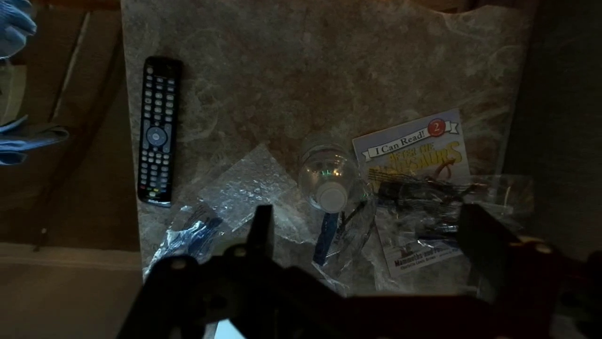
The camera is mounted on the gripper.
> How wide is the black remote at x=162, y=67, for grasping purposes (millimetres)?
The span of the black remote at x=162, y=67 from edge to edge is 48mm.
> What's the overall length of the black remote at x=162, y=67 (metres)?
The real-world length of the black remote at x=162, y=67 comes to approximately 0.209m.
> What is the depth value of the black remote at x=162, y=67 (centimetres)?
From the lens, the black remote at x=162, y=67 is about 45.8cm away.
